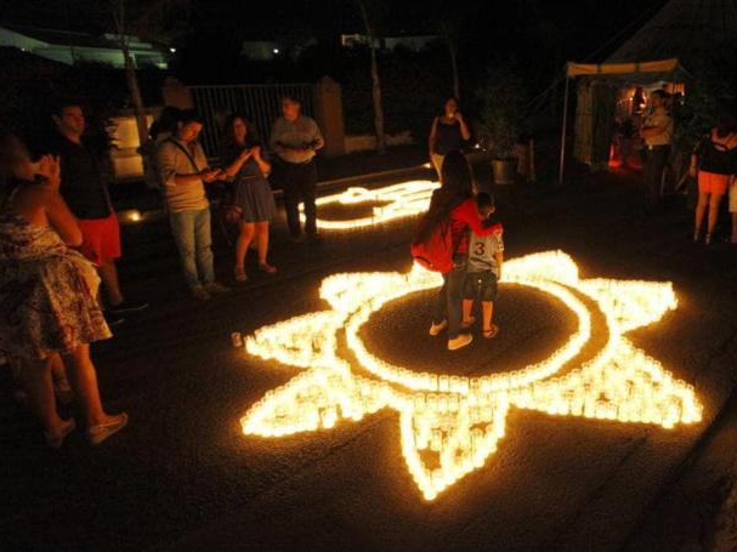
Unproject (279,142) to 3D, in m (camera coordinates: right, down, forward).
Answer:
(-1.13, -1.71, 7.48)

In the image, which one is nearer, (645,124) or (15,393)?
(15,393)

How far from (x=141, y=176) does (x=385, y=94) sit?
9.26 metres

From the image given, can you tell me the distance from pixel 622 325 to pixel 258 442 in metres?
3.41

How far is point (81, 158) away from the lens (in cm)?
542

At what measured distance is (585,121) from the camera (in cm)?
1376

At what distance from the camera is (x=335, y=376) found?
15.3ft

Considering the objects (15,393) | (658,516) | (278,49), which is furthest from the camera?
(278,49)

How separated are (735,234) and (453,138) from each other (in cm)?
406

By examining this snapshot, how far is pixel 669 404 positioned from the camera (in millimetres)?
4034

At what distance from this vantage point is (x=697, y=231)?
7721 mm

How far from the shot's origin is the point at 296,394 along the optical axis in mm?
4474

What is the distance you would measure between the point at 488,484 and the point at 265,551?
133cm

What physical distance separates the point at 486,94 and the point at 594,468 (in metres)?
9.46

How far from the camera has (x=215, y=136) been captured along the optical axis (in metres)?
15.8

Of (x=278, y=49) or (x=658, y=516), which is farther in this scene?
(x=278, y=49)

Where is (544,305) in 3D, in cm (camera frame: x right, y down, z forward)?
(179, 30, 590)

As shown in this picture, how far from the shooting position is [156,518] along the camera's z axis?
11.0 feet

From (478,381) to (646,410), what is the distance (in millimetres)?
1161

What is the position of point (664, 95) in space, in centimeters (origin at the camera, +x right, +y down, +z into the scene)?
(465, -284, 908)

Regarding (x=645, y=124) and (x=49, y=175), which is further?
(x=645, y=124)

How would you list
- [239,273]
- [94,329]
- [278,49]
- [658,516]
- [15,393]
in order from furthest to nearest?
[278,49]
[239,273]
[15,393]
[94,329]
[658,516]

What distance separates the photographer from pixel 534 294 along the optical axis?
20.3ft
